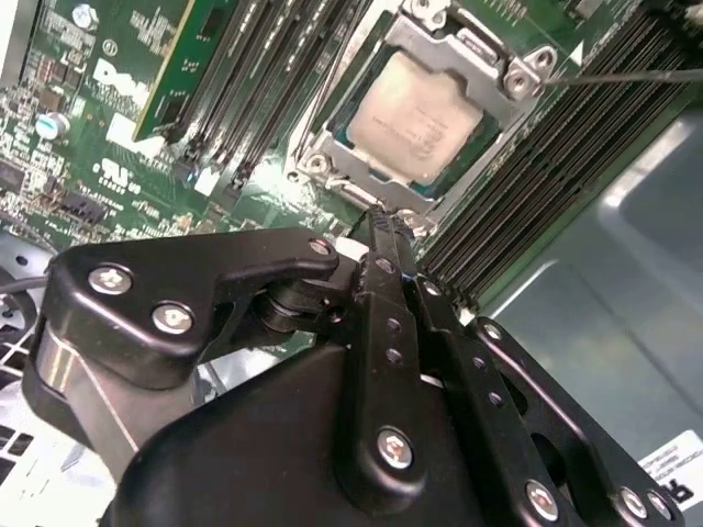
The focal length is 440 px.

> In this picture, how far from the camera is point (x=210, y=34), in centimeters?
14.6 centimeters
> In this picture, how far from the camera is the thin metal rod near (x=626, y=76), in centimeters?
13.1 centimeters
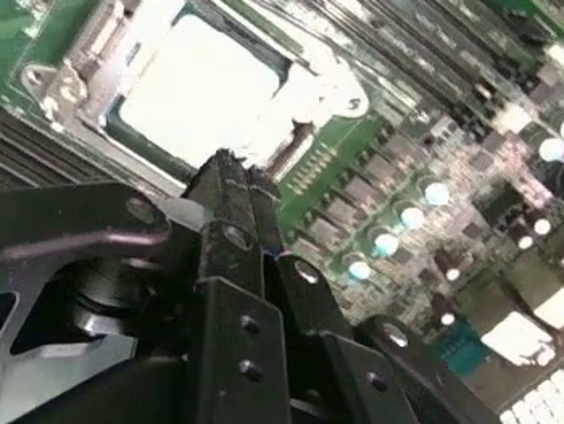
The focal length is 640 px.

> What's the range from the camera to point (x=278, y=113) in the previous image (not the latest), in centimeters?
17.2 centimeters
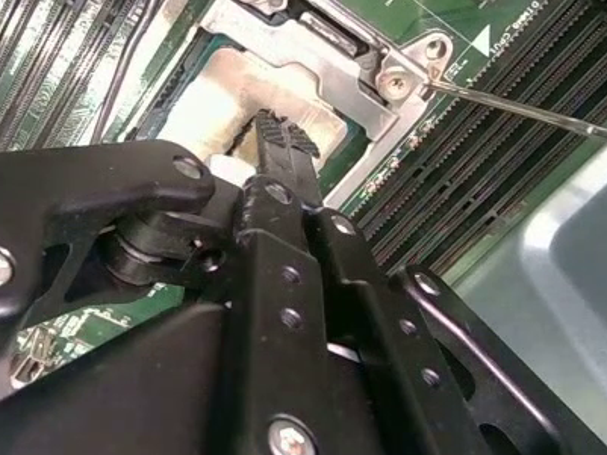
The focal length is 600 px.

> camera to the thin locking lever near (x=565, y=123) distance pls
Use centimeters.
12.3 centimeters
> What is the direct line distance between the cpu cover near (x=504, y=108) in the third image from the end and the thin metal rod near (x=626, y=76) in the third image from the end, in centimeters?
4.7 centimeters
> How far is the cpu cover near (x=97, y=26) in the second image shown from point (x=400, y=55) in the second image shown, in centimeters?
9.9 centimeters
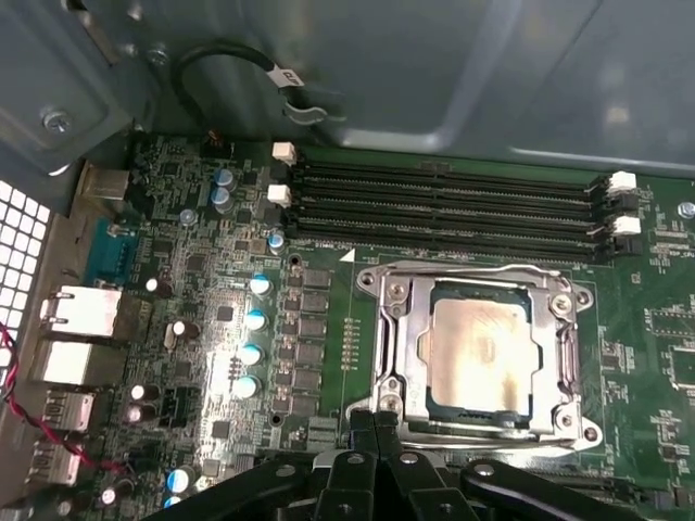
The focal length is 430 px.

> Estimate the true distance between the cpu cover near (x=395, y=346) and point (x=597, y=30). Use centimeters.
12.7 centimeters
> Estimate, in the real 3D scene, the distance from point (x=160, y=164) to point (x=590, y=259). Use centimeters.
20.0 centimeters
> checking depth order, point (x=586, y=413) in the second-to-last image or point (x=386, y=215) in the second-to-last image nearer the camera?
Point (x=586, y=413) in the second-to-last image
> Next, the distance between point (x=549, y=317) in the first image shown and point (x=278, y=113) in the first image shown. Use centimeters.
14.3 centimeters
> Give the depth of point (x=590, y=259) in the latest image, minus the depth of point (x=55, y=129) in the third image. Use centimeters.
3.2 centimeters
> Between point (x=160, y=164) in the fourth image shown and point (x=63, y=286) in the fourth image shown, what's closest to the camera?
Point (x=63, y=286) in the fourth image shown
